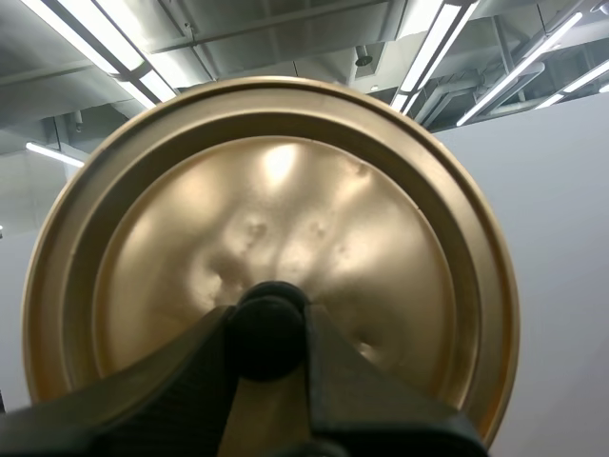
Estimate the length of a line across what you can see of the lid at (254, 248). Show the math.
True size ≈ 17.8 cm
Opposite edges: (44, 229), (512, 272)
Apparent size = sqrt((512 - 44)^2 + (272 - 229)^2) = 470 px
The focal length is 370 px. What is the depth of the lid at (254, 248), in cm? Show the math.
Depth = focal length * true size / apparent size = 370 * 17.8 / 470 = 14.0 cm
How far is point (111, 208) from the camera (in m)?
0.15
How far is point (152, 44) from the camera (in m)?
3.14
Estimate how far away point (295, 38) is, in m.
3.35
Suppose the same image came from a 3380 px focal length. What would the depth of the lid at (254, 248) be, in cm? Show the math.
Depth = focal length * true size / apparent size = 3380 * 17.8 / 470 = 128.0 cm
